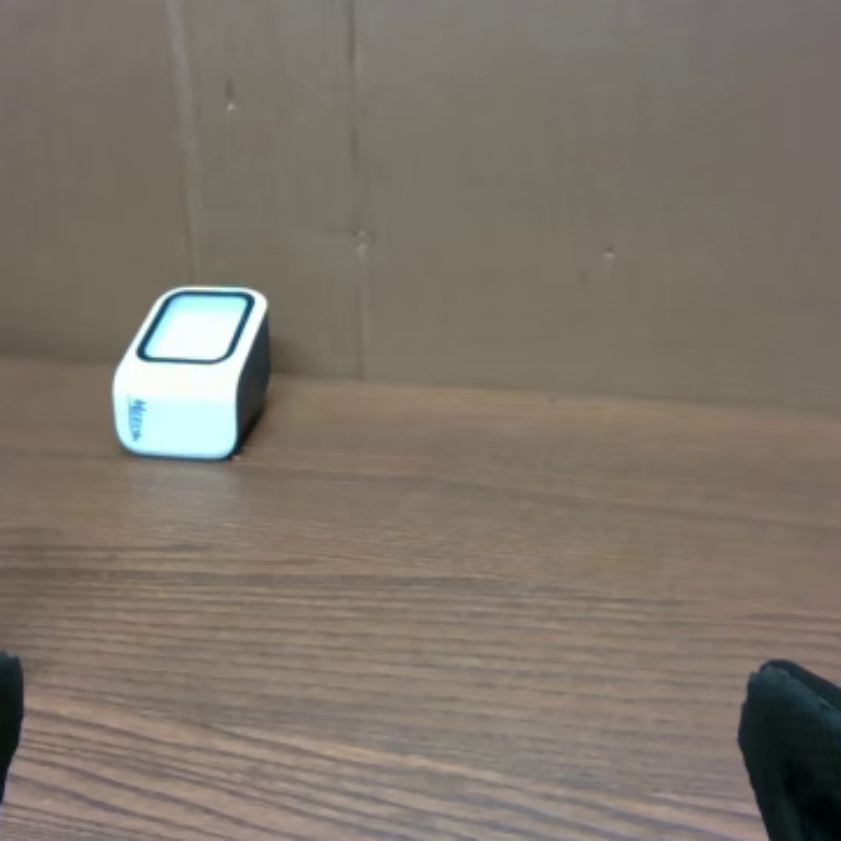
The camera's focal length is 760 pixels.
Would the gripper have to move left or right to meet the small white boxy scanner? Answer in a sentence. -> To center on the small white boxy scanner, the arm must translate left.
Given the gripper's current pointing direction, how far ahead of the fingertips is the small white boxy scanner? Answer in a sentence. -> Looking down the gripper's axis, the fingertips are behind the small white boxy scanner by 415 mm.
